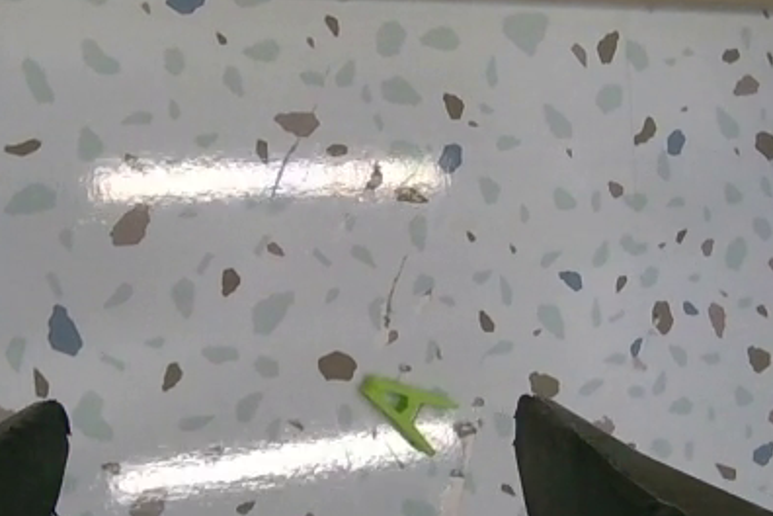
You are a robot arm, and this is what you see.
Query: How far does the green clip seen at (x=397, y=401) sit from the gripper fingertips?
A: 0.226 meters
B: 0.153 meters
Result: A
